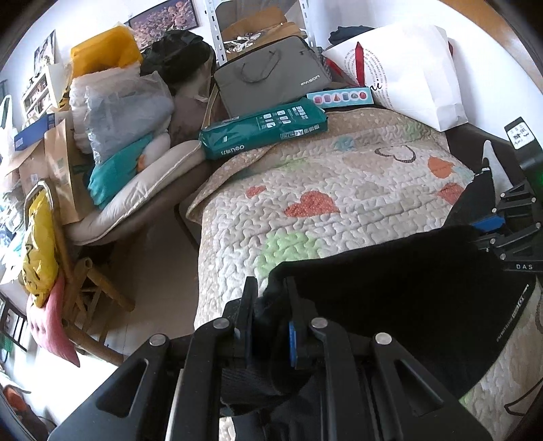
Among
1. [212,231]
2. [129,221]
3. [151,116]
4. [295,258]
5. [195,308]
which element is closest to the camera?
[295,258]

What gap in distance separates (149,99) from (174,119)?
13.1 cm

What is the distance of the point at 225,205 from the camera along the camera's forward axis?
1.440 ft

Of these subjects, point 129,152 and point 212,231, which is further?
point 129,152

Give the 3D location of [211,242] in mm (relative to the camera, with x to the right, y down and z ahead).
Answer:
(-109, 28, 382)

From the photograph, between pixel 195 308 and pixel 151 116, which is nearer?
pixel 151 116

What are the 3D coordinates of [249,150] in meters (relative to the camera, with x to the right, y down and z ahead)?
(-0.053, -0.197, 0.509)

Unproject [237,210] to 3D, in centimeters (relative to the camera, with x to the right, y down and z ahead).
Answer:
(-6.3, -3.3, 40.8)

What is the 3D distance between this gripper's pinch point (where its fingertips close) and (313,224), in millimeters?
227

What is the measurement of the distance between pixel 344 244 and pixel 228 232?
0.202 metres

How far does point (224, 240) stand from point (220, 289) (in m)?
0.095

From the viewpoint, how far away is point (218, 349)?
2.55 inches

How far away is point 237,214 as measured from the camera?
0.402m

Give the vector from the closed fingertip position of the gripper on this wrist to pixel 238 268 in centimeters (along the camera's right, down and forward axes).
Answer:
(-4.7, 2.7, 18.1)

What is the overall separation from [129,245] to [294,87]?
44.33 inches

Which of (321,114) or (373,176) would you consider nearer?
(373,176)

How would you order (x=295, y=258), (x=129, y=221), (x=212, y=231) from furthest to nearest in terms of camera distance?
(x=129, y=221) > (x=212, y=231) > (x=295, y=258)

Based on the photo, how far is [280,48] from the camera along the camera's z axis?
56.0 cm

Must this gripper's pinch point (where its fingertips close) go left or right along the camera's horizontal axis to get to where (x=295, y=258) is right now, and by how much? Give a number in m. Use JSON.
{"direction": "right", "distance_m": 0.038}

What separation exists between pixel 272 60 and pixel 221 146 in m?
0.433

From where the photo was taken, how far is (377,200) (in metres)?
0.347

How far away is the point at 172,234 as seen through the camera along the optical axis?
98.4cm

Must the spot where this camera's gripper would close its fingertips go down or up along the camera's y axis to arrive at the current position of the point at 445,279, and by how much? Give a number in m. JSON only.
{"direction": "down", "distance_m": 0.023}

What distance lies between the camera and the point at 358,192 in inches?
14.93

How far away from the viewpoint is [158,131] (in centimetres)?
59.5

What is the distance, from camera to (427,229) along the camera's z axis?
0.286 m

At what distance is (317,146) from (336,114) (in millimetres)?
136
